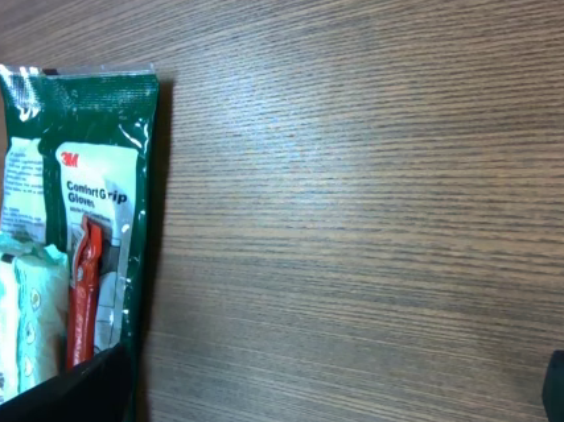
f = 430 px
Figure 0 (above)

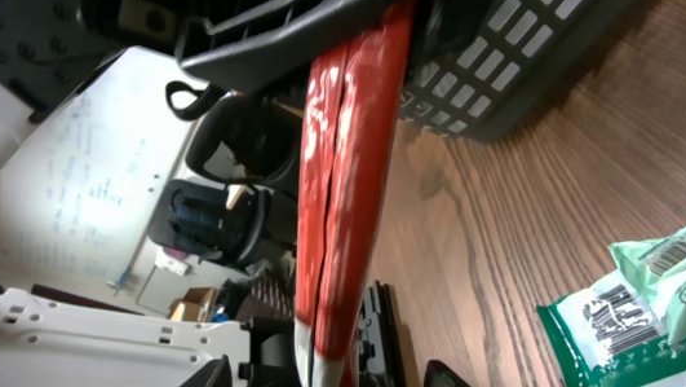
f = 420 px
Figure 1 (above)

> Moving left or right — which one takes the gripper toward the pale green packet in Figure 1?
right
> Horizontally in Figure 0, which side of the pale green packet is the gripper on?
right
